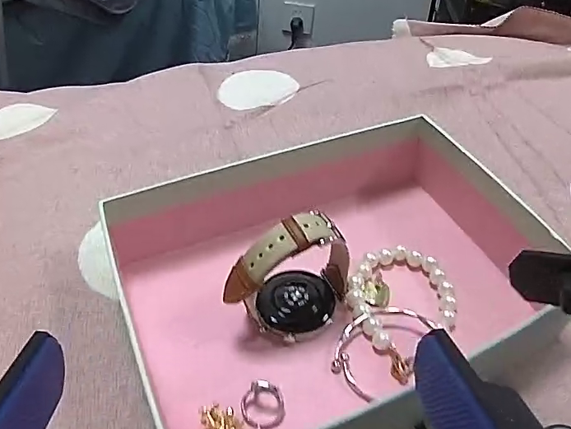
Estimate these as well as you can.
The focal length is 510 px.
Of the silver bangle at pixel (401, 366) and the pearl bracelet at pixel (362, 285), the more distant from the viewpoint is the pearl bracelet.
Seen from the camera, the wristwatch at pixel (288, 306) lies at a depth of 9.4 inches.
